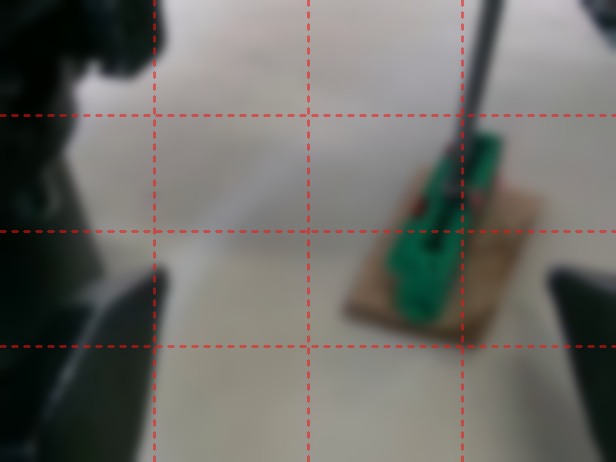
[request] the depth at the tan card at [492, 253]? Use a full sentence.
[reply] The tan card at [492, 253] lies at roughly 12.1 centimetres from the camera.
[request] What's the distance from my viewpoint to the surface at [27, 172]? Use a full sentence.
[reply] The z-distance from the camera to the surface at [27, 172] is 7.5 centimetres.
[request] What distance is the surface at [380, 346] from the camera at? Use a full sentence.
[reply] The estimated depth of the surface at [380, 346] from the camera is 10.5 centimetres.
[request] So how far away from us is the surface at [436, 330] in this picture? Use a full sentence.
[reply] Looking through the camera, the surface at [436, 330] is about 10.8 centimetres away.
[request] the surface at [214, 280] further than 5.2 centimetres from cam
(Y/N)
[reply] Y
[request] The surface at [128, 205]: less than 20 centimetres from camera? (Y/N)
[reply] Y
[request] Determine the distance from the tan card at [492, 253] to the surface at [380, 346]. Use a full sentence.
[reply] The direct distance between the tan card at [492, 253] and the surface at [380, 346] works out to 3.5 centimetres.
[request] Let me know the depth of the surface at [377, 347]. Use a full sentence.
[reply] The distance between the lens and the surface at [377, 347] is 10.5 centimetres.
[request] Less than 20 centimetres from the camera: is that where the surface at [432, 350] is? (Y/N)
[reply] Y
